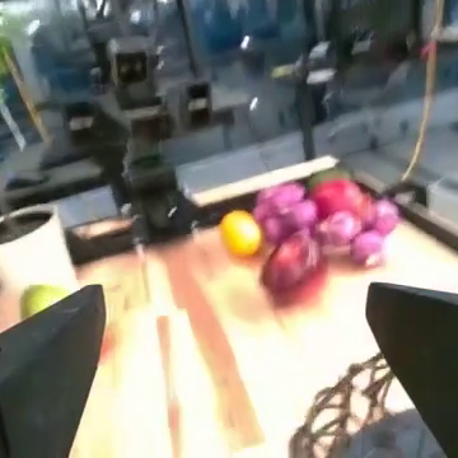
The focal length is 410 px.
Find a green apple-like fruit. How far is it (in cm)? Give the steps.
Pixel: (43, 294)
Endpoints: (21, 305), (58, 287)
Size in the image = √((58 - 21)² + (305 - 287)²) = 41 px
True size ≈ 5.4 cm
Distance = focal length × true size / size in the image = 410 × 5.4 / 41 = 54.0 cm
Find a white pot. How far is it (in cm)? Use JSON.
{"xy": [27, 261], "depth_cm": 57.9}
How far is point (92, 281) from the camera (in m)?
0.692
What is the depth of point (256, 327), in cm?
50.5
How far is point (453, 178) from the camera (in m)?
2.648
